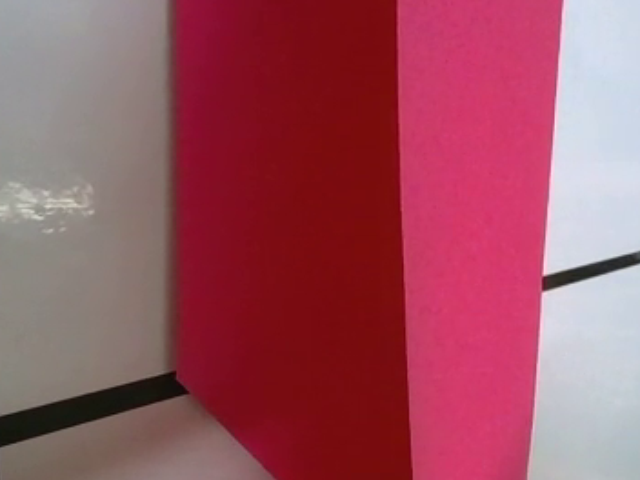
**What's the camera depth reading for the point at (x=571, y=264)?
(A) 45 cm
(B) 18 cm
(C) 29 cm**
B

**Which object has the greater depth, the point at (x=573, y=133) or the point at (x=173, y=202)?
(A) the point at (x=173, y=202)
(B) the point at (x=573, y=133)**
B

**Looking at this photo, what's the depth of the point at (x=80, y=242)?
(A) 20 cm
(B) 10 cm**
B

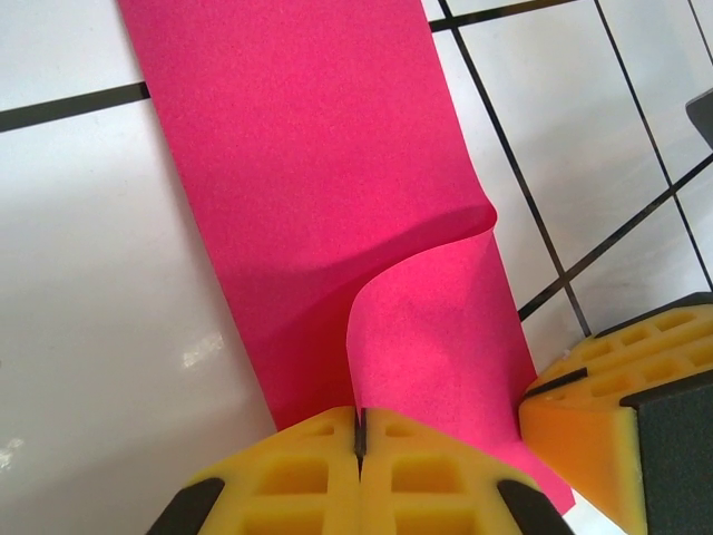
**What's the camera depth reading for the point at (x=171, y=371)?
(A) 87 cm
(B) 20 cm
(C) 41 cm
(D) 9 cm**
D

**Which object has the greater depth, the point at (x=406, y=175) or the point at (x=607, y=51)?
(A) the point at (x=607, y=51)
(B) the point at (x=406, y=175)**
A

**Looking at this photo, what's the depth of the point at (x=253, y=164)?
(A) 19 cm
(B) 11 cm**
B

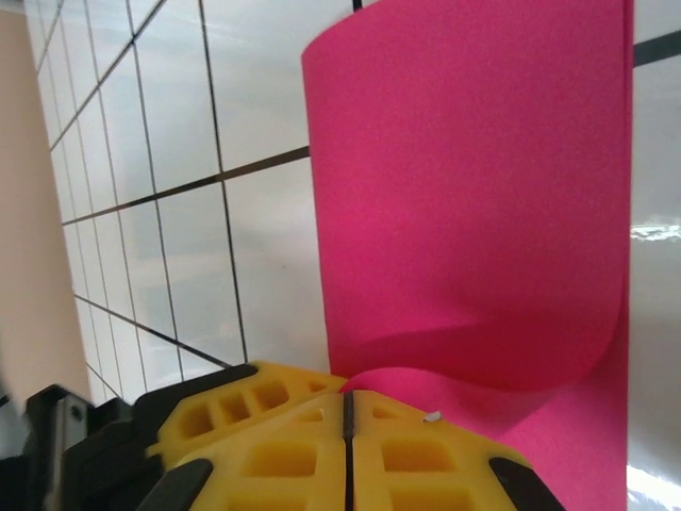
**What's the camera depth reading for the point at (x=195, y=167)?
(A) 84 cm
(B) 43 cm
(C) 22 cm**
C

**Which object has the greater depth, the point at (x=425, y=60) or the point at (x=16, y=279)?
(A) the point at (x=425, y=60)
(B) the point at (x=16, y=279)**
B

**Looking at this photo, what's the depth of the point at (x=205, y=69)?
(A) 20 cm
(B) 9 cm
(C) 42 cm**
A

